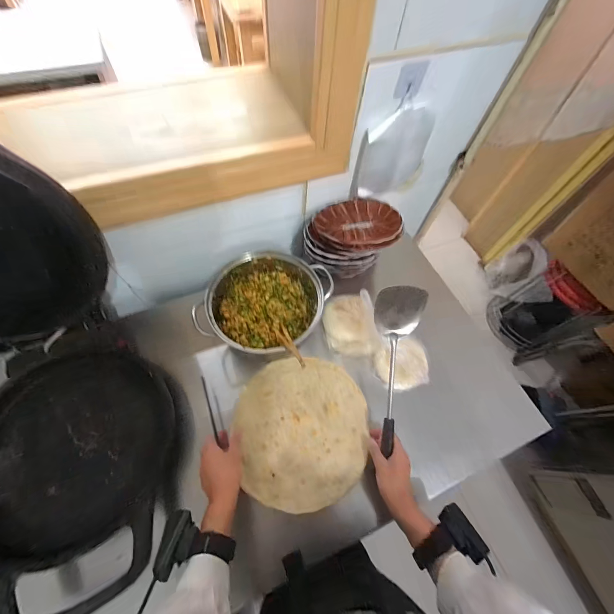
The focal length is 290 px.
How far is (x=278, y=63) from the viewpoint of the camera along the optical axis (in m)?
0.63

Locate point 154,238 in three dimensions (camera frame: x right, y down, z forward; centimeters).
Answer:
(-35.9, -16.2, 68.7)

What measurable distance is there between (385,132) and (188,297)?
2.054ft

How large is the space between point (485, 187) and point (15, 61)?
8.093 feet

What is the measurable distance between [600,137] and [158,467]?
1.89 meters

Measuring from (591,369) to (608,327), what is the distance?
12.08 inches

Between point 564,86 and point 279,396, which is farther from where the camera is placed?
point 564,86

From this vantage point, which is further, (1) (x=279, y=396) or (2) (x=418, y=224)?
(2) (x=418, y=224)

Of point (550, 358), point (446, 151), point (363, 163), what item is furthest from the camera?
point (550, 358)

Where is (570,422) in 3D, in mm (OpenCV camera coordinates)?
(1197, 523, 1328)

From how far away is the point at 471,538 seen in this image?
431mm

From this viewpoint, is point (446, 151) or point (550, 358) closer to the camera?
point (446, 151)

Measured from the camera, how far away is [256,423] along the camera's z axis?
56.8 centimetres

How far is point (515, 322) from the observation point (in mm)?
1686

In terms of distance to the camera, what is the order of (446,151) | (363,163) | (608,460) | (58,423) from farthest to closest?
(608,460)
(446,151)
(363,163)
(58,423)

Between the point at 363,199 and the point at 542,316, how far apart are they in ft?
4.59

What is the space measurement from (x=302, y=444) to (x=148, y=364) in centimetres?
35.9

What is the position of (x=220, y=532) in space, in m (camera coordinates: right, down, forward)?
(-0.120, 0.310, 0.403)

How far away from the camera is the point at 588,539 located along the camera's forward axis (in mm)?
1011

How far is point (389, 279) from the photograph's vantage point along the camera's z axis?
919 millimetres

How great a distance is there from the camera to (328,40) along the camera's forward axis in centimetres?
43.5

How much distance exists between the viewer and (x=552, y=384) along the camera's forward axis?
157.3cm

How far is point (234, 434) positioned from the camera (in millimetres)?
550
